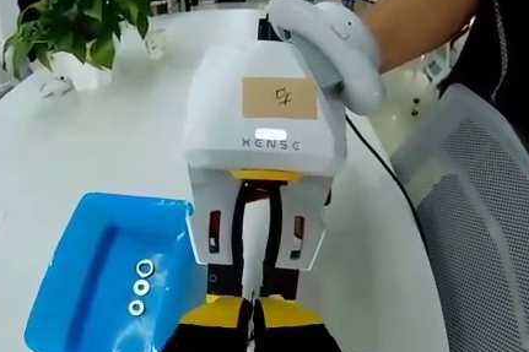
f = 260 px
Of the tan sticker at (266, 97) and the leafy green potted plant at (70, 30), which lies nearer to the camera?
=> I'd say the tan sticker.
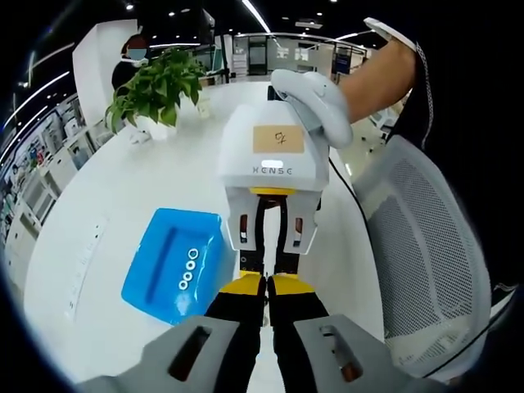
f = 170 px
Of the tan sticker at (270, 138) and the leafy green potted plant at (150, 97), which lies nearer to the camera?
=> I'd say the tan sticker.
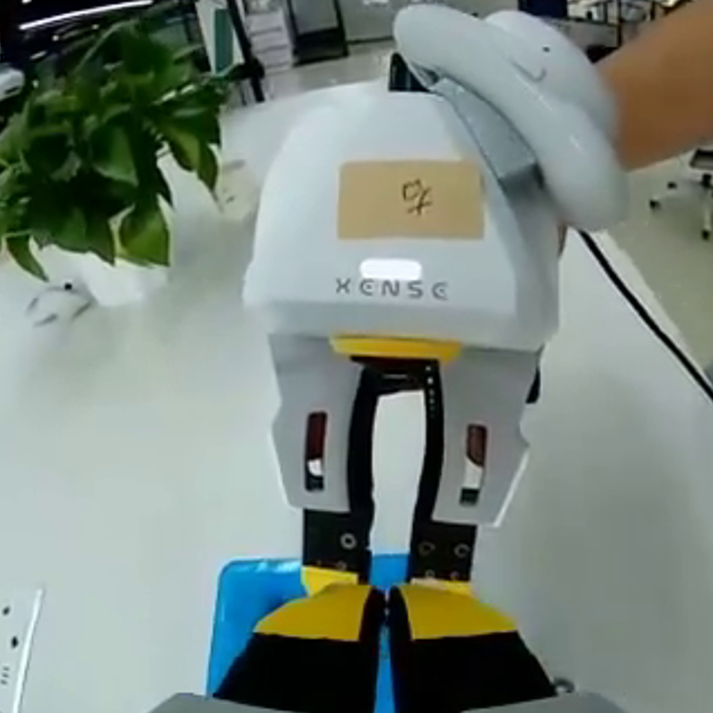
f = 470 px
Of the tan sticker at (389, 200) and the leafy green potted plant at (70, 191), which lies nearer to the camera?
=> I'd say the tan sticker.
